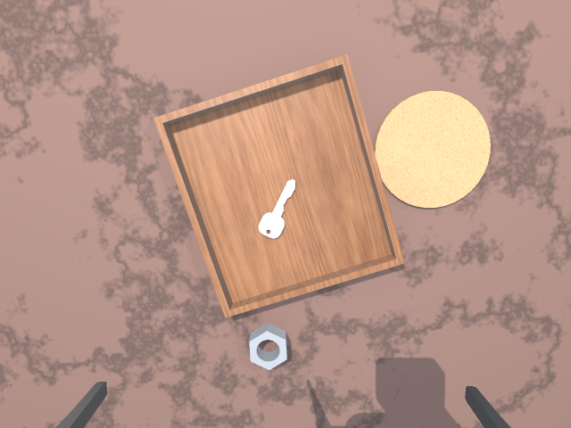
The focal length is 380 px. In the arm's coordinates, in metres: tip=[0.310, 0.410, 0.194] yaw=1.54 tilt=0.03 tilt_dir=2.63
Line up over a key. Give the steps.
Key: at (275, 217)
Spot straight below the gripper: (283, 226)
Offset right in the picture ≈ -0.006 m
Offset up in the picture ≈ 0.008 m
Picture right, in the arm's axes = (cos(yaw), sin(yaw)) = (cos(1.54), sin(1.54)) = (0.031, 1.000)
Picture up, in the arm's axes = (-sin(yaw), cos(yaw)) = (-1.000, 0.031)
Move = offset right * picture right + offset up * picture up = -0.006 * (0.031, 1.000) + 0.008 * (-1.000, 0.031) = (-0.008, -0.006) m
Target = tip + move = (0.310, 0.410) + (-0.008, -0.006) = (0.302, 0.404) m
Distance to move = sqrt((-0.008)^2 + (-0.006)^2) = 0.010 m
Lined up to begin with (within 0.02 m)? 0.010 < 0.02, so yes
